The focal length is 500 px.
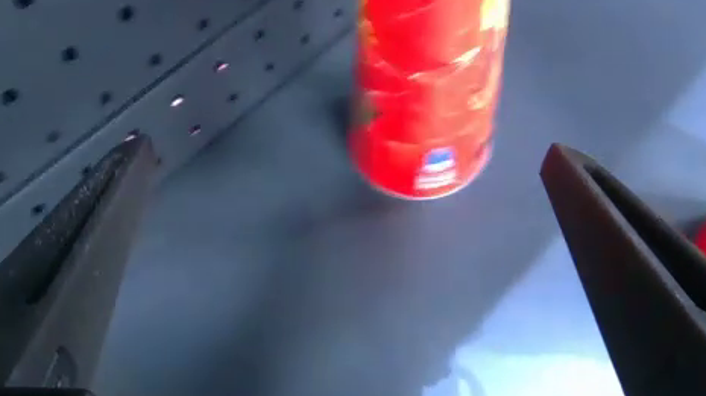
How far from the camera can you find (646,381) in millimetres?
92

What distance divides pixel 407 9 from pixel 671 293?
0.121 meters

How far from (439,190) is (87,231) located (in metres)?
0.172

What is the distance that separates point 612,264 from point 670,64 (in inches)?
8.82

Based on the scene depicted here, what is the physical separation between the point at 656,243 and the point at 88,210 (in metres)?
0.108

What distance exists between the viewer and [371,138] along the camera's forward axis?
22.4 centimetres

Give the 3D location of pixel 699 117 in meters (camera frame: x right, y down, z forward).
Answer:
(0.169, -0.040, 0.256)

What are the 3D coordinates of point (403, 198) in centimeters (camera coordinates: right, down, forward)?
(2.3, 0.0, 23.9)

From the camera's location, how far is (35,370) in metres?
0.069

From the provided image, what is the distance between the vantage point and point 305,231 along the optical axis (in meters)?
0.234

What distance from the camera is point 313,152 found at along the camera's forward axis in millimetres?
252

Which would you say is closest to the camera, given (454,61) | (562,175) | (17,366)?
(17,366)

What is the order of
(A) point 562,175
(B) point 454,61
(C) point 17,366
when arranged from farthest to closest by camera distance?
(B) point 454,61, (A) point 562,175, (C) point 17,366

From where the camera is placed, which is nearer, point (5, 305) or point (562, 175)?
point (5, 305)

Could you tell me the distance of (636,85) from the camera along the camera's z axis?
0.876 ft

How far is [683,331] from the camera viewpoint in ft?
0.271

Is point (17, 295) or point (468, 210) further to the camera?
point (468, 210)

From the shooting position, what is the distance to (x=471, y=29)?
176 millimetres

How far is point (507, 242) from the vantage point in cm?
22.8

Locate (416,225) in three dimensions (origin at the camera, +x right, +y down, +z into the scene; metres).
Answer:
(0.029, 0.012, 0.233)

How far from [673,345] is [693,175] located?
0.626 feet

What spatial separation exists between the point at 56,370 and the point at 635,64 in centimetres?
29.6

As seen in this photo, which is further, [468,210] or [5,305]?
[468,210]
